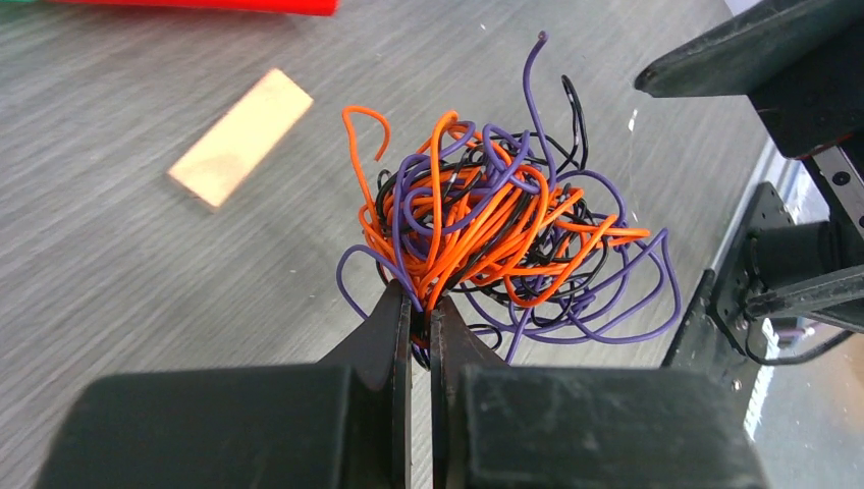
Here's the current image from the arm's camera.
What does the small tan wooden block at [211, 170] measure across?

2.5 cm

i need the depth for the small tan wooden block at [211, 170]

19.5 cm

